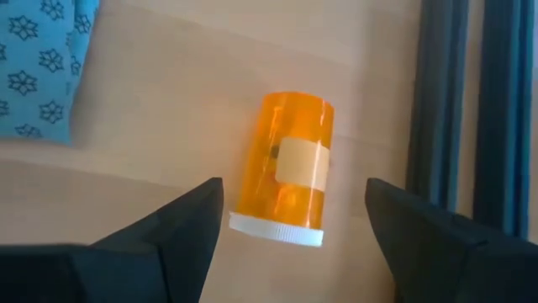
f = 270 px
Q1. Tell me the up/down offset of the orange vial relative to the end effector's line of sight in the wrist image.
A1. Up: 2 mm.

Q2. L/R offset to the orange vial from the tips?
A2. Left: 3 mm.

Q3. If we only count the gripper's forward direction, how far is the orange vial from the fingertips?
A3. 25 mm.

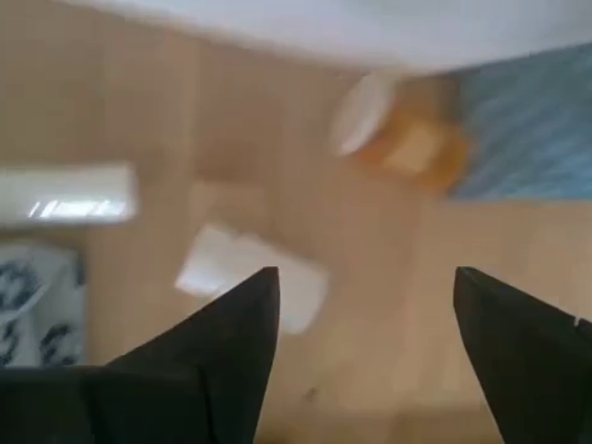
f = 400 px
Q4. Tell me the up/down offset of the white tube relative to the end effector's line of sight in the wrist image.
A4. Up: 2 mm.

Q5. L/R offset to the white tube from the tips?
A5. Left: 142 mm.

Q6. If we only count the gripper's forward direction, how far is the white tube from the fingertips?
A6. 82 mm.

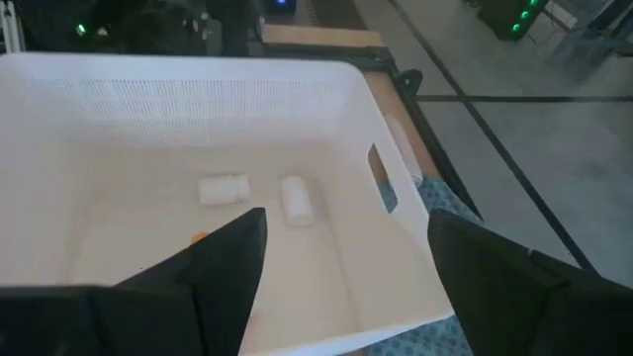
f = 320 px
Q7. L/R offset to the smooth white tub at <381, 129> from the tips?
A7. Right: 57 mm.

Q8. If we only count the gripper's forward direction, how far is the smooth white tub at <381, 129> from the fingertips?
A8. 235 mm.

